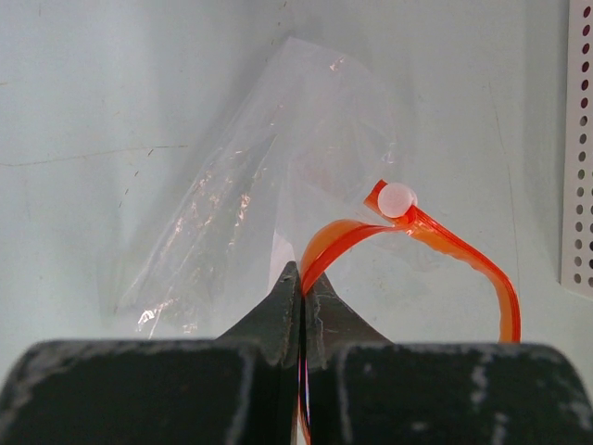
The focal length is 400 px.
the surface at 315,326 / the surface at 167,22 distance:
29.5 centimetres
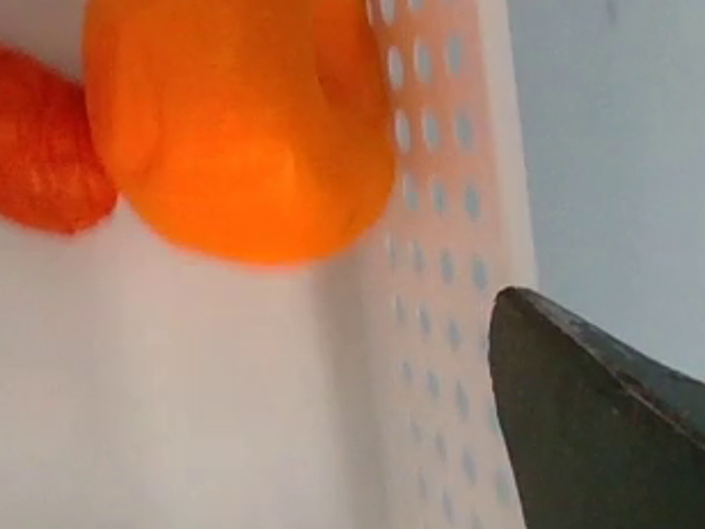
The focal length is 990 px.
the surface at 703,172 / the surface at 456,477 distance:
12.5 centimetres
